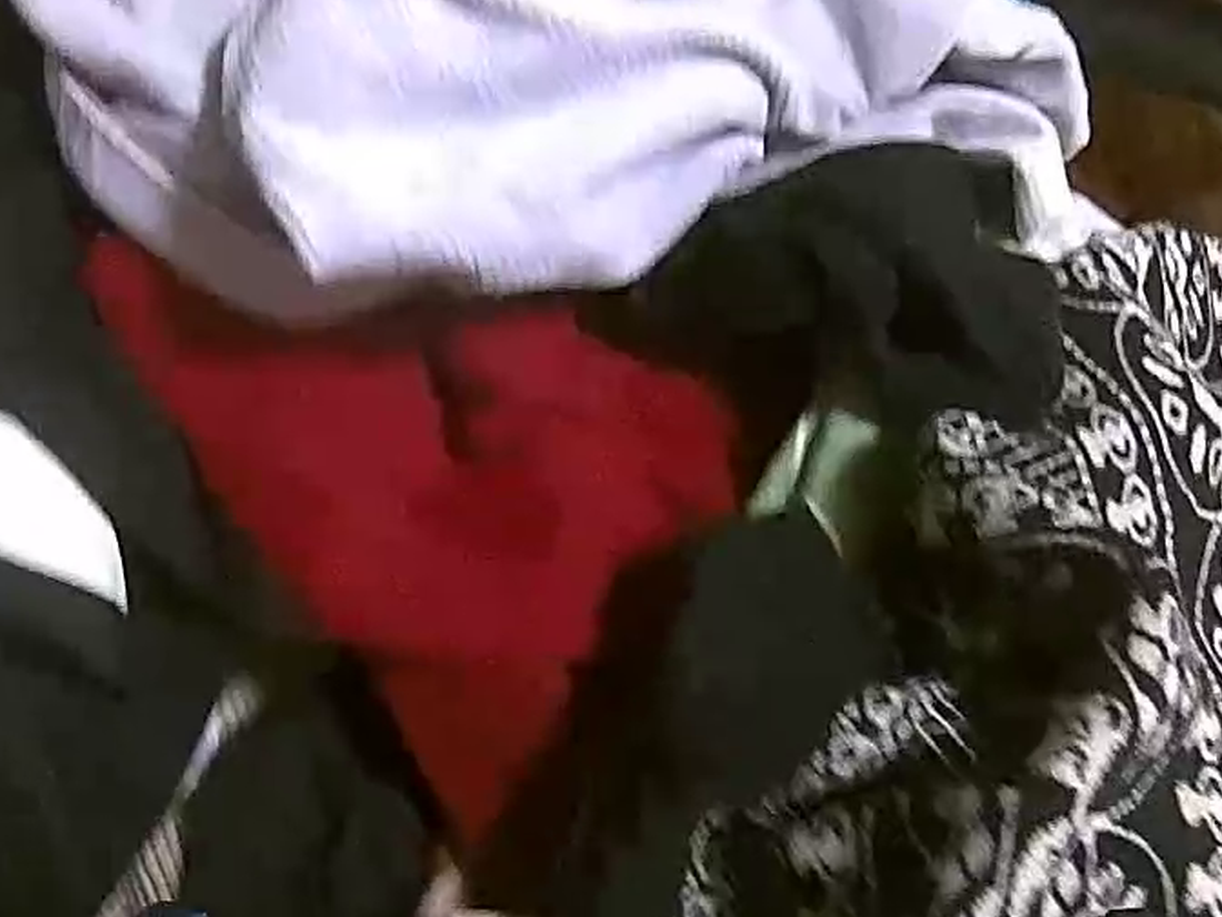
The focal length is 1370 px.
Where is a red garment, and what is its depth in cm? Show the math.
Location: (442, 486)
Opposite edges: (263, 559), (587, 329)
Apparent span = sqrt((587 - 263)^2 + (559 - 329)^2) = 397 px
Actual span: about 12.8 cm
Depth = focal length * actual span / apparent span = 1370 * 12.8 / 397 = 44.2 cm
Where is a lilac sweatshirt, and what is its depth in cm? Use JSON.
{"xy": [460, 13], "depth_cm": 35.7}
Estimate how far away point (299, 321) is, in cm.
41.9
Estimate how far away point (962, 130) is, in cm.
46.5
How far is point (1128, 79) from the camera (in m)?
0.70
